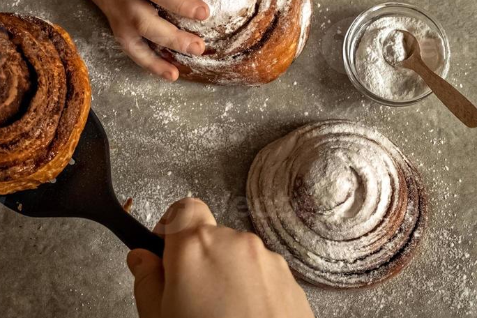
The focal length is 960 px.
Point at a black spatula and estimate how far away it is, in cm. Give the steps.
Location: (86, 193)
Edge pixels: (57, 176), (162, 238)
Apparent size = √((162 − 57)² + (238 − 176)²) = 122 px
Actual size ≈ 6.9 cm
Distance from the camera = focal length × actual size / apparent size = 960 × 6.9 / 122 = 54.3 cm
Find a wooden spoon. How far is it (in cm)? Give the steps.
Location: (437, 83)
Edge pixels: (395, 31), (476, 125)
Apparent size = √((476 − 395)² + (125 − 31)²) = 124 px
Actual size ≈ 7.2 cm
Distance from the camera = focal length × actual size / apparent size = 960 × 7.2 / 124 = 55.7 cm
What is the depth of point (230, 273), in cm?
48.1
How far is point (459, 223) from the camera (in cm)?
59.2
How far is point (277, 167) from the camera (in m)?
0.57
